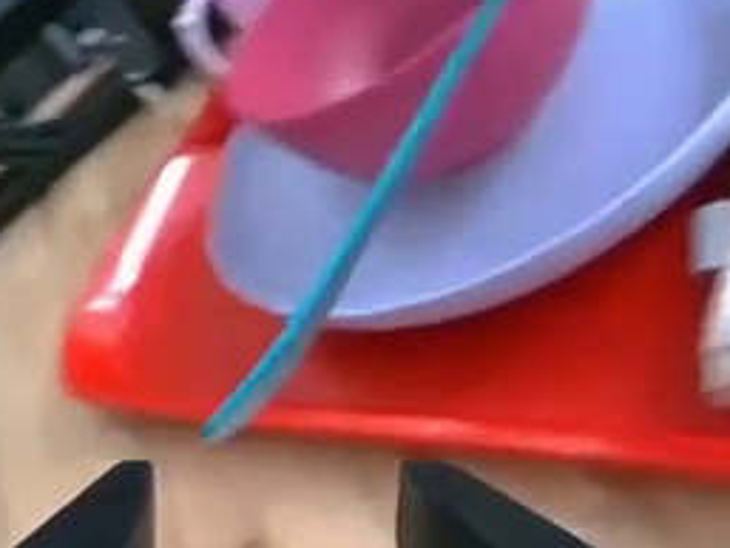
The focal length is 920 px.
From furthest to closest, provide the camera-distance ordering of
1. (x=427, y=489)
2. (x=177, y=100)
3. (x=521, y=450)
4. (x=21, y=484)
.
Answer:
(x=177, y=100) → (x=21, y=484) → (x=521, y=450) → (x=427, y=489)

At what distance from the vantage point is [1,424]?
491 millimetres

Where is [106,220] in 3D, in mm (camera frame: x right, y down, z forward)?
(-169, -36, 583)

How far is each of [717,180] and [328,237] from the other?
6.03 inches

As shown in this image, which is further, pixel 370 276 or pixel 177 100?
pixel 177 100

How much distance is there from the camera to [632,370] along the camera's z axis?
0.297 m

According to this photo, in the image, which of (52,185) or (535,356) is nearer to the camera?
(535,356)

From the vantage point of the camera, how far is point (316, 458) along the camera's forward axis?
13.54 inches

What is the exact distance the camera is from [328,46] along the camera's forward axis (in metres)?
0.424

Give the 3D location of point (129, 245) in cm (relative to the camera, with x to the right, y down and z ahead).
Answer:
(-13.4, -1.6, 50.8)

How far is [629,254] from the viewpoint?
12.94 inches

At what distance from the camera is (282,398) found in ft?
1.221

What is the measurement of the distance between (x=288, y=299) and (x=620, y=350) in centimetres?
12.6

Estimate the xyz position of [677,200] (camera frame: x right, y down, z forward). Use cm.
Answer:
(10.1, -2.4, 33.3)

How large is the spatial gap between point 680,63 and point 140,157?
0.365m

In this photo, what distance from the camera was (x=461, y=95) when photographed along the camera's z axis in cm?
32.2

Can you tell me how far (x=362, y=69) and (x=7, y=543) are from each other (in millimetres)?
279

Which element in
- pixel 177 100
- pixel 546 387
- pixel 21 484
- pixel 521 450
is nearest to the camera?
pixel 521 450

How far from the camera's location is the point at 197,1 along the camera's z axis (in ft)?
1.641

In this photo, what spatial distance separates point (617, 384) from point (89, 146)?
491mm

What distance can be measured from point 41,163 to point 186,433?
35.5cm

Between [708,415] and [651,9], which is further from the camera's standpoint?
[651,9]

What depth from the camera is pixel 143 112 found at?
0.665 m
